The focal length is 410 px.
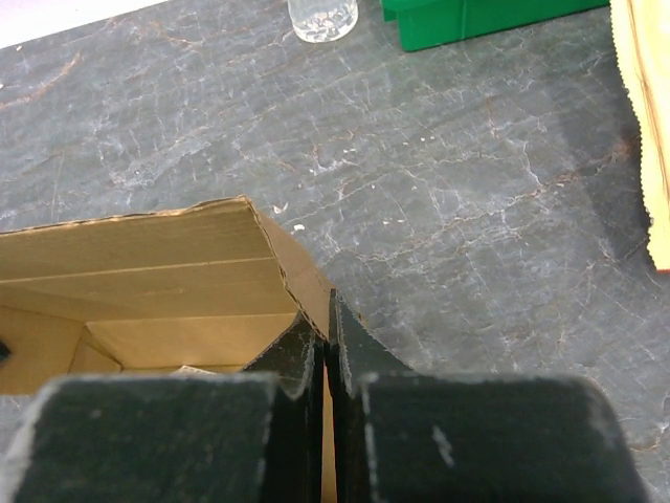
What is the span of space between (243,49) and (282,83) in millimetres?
75

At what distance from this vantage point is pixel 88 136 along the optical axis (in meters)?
0.408

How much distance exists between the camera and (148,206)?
34.8cm

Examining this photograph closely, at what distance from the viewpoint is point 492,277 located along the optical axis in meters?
0.257

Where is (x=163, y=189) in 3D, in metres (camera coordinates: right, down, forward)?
(-0.146, -0.054, 0.353)

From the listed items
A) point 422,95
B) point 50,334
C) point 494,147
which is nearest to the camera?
point 50,334

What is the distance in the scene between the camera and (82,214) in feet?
1.188

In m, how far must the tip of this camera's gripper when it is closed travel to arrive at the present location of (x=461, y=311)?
0.132

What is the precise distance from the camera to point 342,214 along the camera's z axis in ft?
0.990

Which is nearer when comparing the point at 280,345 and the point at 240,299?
the point at 280,345

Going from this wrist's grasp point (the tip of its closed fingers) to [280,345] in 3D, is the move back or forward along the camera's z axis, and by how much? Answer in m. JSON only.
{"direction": "back", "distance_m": 0.052}

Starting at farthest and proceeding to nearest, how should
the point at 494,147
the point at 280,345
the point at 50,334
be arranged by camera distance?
the point at 494,147 > the point at 50,334 > the point at 280,345

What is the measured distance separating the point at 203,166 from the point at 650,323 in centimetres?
33.7

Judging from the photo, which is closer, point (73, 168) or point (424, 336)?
point (424, 336)

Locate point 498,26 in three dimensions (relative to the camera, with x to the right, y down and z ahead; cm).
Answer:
(13.9, -18.9, 34.0)

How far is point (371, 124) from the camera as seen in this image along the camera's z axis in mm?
334

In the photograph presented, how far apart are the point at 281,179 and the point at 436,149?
0.123 metres

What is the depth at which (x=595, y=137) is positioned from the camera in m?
0.284

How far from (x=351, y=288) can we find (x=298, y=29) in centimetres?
27.1

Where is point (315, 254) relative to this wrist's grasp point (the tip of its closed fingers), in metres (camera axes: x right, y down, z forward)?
(-0.010, -0.017, 0.143)

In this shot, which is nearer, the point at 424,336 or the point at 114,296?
the point at 114,296

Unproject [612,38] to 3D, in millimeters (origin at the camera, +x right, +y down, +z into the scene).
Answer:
(221, -168, 319)

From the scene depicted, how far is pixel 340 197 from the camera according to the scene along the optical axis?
0.309 m

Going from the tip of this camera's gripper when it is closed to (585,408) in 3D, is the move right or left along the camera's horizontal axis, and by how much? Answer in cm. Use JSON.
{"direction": "right", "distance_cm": 2.3}

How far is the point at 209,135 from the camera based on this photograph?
37.0 cm

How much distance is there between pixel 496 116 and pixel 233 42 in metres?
0.279

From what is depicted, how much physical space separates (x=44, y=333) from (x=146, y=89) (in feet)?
0.969
